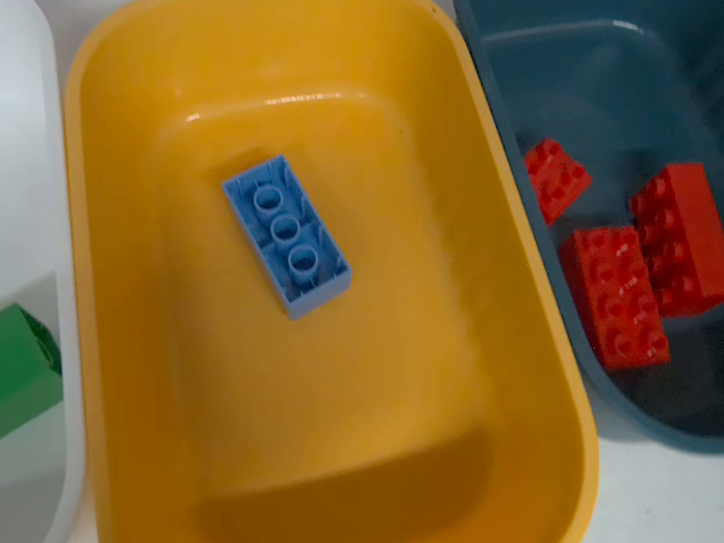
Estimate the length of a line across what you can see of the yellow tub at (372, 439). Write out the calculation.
True span ≈ 16.3 cm
Edges: (80, 348), (537, 256)
Span in pixels = √((537 - 80)² + (348 - 256)²) = 466 px
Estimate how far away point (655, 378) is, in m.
0.26
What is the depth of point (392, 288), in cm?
26.4
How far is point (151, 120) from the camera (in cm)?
26.4
